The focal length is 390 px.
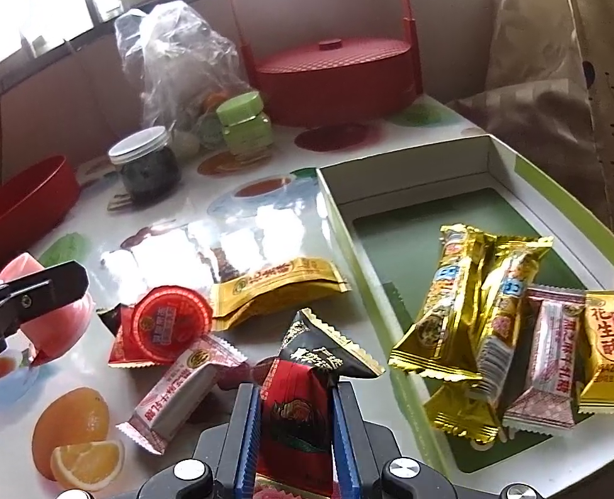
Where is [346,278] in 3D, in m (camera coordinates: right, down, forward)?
(0.025, 0.018, 0.236)

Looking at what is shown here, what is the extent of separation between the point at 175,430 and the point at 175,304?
2.65 inches

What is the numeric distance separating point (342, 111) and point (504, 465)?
1.311 feet

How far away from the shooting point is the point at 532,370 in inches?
5.68

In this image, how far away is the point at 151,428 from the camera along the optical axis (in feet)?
0.526

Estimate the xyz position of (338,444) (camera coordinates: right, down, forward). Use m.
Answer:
(0.009, 0.050, 0.091)

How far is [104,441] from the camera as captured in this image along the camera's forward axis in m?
0.174

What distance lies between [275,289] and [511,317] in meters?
0.126

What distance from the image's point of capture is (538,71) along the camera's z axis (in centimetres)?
56.5

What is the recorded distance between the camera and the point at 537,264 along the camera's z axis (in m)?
0.189

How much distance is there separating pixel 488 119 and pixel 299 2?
365mm

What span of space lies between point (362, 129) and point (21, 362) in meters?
0.408

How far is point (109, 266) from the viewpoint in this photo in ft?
1.007

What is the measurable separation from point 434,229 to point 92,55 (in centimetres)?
61.1

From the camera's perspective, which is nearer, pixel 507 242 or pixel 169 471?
pixel 169 471

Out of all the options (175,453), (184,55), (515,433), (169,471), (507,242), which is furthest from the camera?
(184,55)

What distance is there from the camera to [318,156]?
384 millimetres

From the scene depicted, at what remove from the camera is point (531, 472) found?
12.2 centimetres

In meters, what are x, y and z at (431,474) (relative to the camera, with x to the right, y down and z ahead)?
(0.028, 0.048, 0.071)

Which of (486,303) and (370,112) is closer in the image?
(486,303)

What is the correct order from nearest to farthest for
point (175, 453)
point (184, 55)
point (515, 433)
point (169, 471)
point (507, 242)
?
1. point (169, 471)
2. point (515, 433)
3. point (175, 453)
4. point (507, 242)
5. point (184, 55)

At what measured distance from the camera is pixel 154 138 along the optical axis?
376 mm

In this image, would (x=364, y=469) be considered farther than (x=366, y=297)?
No
